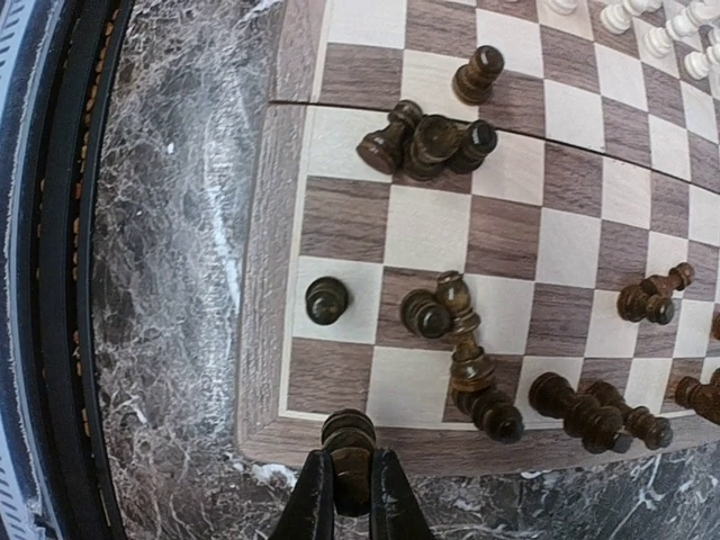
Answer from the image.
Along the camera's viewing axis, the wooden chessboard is 5.5in out.
